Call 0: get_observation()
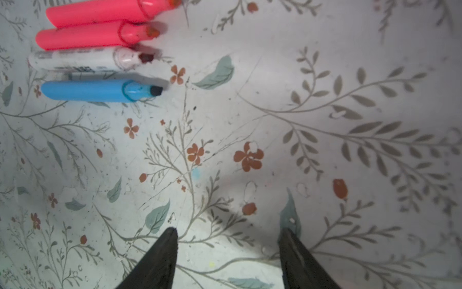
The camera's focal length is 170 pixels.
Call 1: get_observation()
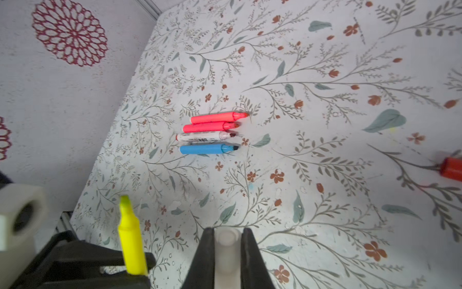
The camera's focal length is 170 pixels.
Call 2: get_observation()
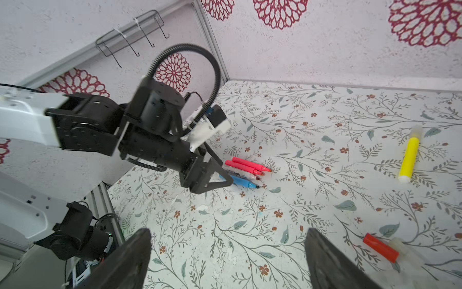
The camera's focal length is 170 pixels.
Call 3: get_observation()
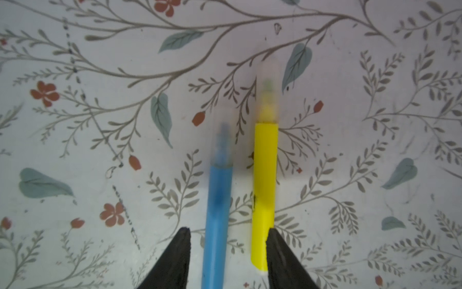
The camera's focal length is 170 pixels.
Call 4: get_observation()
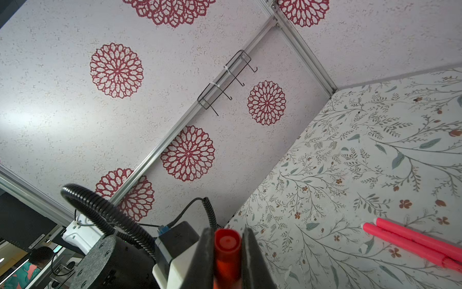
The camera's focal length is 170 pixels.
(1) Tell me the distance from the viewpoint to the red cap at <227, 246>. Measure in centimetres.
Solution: 7.8 cm
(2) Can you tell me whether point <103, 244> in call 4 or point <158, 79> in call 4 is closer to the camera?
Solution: point <103, 244> in call 4
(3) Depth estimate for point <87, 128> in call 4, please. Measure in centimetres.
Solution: 58.5 cm
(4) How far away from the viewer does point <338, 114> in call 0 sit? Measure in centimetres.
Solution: 8.4 cm
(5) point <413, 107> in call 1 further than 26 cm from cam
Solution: no
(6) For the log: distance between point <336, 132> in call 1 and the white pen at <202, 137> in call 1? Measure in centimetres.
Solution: 19.1 cm
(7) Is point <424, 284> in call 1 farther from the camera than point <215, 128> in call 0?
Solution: yes
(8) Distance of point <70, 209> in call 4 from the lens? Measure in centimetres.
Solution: 61.0 cm
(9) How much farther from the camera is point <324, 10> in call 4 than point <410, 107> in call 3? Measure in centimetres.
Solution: 40.2 cm
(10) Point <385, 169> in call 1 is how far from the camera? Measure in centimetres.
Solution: 16.6 cm
